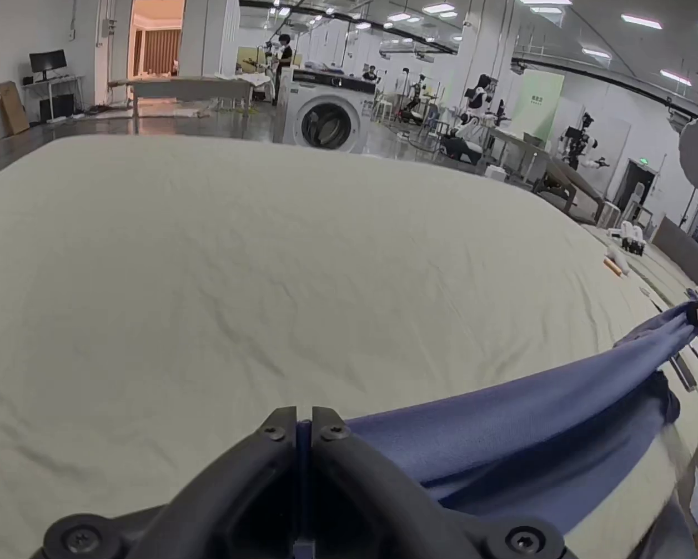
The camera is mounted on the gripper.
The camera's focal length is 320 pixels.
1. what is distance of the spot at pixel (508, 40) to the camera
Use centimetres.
Roughly 542.3 centimeters.
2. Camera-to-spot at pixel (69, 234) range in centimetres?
I'd say 32.4 centimeters.
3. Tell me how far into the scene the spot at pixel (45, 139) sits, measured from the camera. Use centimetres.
Roughly 241.5 centimeters.
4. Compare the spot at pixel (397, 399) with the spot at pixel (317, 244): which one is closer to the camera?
The spot at pixel (397, 399) is in front.
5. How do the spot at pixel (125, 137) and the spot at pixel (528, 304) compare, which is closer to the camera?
The nearer one is the spot at pixel (528, 304).
